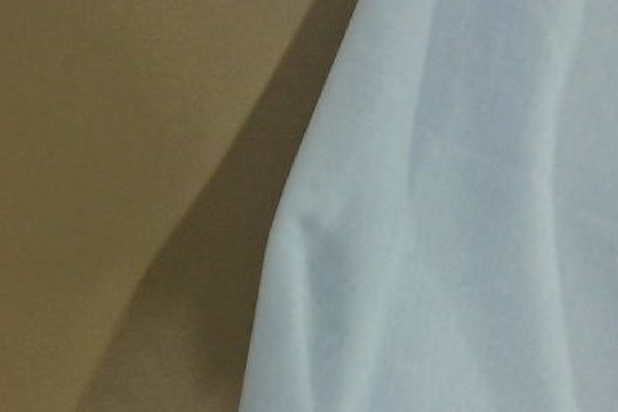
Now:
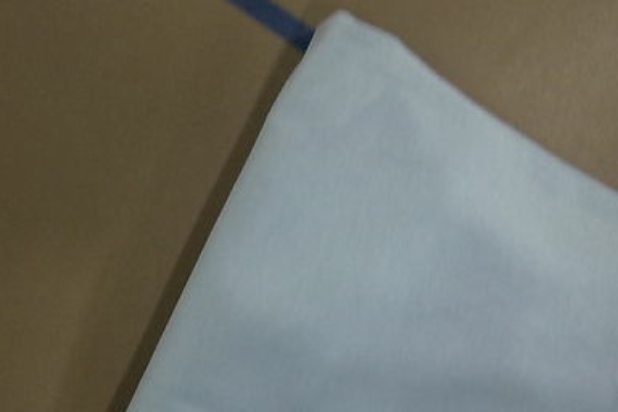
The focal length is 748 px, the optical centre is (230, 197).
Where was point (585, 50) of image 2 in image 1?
out of view
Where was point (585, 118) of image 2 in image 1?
out of view
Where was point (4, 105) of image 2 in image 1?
out of view
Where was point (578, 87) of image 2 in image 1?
out of view
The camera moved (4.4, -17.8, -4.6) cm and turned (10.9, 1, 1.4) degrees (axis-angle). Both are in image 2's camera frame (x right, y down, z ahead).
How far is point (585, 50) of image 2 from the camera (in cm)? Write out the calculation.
Same point in image 1: out of view, so can't triangulate
Depth by eye ≈ 30.4 cm
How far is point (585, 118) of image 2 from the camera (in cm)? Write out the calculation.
Same point in image 1: out of view, so can't triangulate
Depth by eye ≈ 30.0 cm
